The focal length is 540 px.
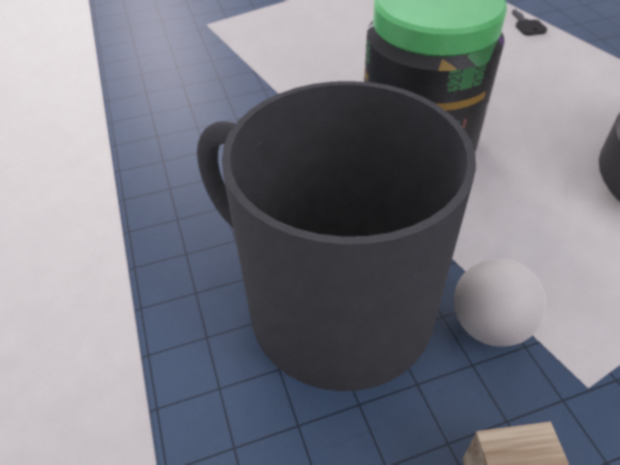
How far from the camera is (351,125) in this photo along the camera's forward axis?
0.787 feet

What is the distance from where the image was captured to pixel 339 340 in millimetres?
207

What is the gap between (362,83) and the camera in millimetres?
225

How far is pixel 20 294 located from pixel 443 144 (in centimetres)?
114.4

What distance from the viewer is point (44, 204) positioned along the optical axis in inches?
51.75

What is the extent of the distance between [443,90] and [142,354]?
20.2 centimetres

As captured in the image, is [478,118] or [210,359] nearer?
[210,359]

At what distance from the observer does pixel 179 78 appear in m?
0.416

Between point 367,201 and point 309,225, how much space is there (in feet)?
0.112

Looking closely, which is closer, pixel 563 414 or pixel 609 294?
pixel 563 414

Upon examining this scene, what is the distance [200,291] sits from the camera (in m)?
0.278

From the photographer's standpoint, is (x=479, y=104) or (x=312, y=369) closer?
(x=312, y=369)

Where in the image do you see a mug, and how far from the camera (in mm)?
(342, 188), 268 mm

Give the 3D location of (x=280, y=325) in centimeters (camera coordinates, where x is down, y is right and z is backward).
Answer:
(3.7, -1.2, -21.5)

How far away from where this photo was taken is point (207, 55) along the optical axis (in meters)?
0.438

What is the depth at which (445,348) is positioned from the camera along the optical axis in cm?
25.2

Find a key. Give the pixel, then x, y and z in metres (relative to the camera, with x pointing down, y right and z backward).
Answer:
(528,25), at (-0.175, 0.185, -0.453)

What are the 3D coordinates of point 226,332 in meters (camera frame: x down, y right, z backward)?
(0.049, -0.041, -0.261)

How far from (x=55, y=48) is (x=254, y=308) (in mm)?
1929
